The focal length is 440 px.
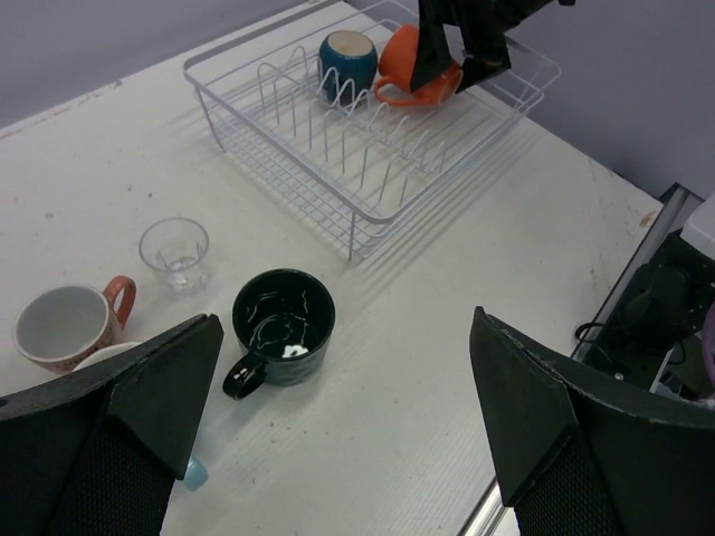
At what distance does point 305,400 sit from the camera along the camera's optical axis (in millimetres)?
426

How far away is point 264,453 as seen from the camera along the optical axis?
395 millimetres

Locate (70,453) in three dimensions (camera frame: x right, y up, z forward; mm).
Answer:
(-51, -32, 75)

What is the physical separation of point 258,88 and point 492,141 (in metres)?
0.36

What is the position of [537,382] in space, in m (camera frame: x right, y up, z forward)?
(0.039, -0.025, 0.098)

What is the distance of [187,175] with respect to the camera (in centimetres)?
54.4

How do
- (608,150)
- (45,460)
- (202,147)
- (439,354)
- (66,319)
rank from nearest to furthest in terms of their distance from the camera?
(45,460)
(66,319)
(439,354)
(202,147)
(608,150)

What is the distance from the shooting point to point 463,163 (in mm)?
614

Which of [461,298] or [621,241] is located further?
[621,241]

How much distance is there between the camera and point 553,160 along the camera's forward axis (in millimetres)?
671

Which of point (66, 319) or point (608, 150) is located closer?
point (66, 319)

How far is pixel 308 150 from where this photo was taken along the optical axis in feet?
1.96

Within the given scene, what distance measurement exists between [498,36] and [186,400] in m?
0.58

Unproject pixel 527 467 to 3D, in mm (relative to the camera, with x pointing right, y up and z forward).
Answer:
(38, -46, 101)

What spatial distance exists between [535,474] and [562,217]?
1.899ft

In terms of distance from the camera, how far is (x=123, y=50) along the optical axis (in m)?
0.63

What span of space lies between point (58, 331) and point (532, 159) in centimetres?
63.7

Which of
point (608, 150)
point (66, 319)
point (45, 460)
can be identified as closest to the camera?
point (45, 460)

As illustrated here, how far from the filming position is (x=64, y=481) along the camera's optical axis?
0.242ft

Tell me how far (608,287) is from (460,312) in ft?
0.69

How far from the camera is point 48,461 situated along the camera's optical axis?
0.07m

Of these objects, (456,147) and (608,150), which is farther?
(608,150)

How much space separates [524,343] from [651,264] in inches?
16.15
